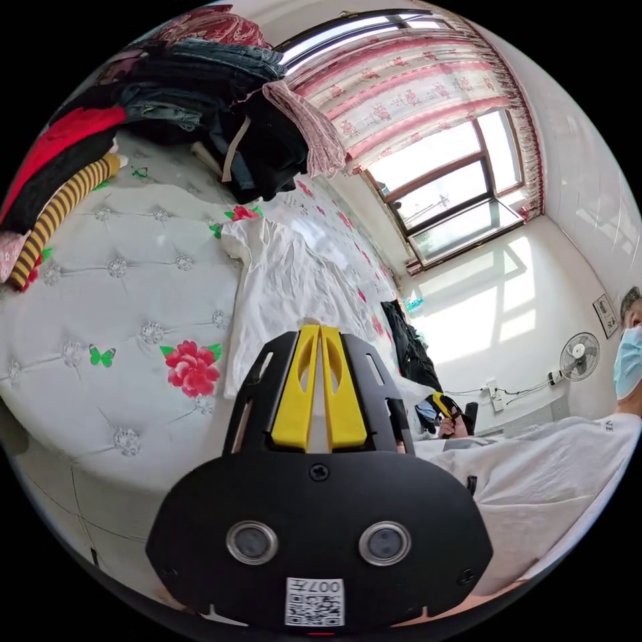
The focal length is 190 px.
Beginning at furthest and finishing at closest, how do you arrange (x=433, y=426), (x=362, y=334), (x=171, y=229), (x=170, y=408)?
(x=433, y=426), (x=362, y=334), (x=171, y=229), (x=170, y=408)

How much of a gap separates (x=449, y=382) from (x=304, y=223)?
6.329ft

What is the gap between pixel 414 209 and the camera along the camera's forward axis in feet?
6.276

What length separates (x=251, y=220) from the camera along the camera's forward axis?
16.86 inches

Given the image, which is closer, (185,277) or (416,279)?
(185,277)

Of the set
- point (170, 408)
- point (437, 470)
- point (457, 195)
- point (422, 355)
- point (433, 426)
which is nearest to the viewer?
point (437, 470)

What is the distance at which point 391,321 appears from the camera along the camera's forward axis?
1.208 metres

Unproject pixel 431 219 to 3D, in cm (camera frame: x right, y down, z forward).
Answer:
(140.6, -138.8, 196.0)

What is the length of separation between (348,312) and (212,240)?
502mm

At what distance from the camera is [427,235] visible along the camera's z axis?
2065 millimetres

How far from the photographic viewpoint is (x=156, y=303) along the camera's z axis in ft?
0.666

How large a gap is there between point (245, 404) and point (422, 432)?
125.4cm

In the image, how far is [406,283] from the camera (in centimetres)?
239.9

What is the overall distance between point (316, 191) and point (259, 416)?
4.918ft

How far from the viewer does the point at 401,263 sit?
2.313 metres

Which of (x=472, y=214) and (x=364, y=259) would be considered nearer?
(x=364, y=259)

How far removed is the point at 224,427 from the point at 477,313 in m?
2.344

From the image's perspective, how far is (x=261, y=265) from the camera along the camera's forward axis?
1.354ft

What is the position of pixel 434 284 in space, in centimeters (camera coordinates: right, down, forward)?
(142.4, -53.6, 212.6)

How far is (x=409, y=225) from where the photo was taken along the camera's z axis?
2110 mm

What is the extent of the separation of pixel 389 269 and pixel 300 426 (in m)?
2.605

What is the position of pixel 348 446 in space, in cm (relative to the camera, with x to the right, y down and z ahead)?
(0.9, 4.4, 6.0)

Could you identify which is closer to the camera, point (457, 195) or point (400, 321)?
point (400, 321)
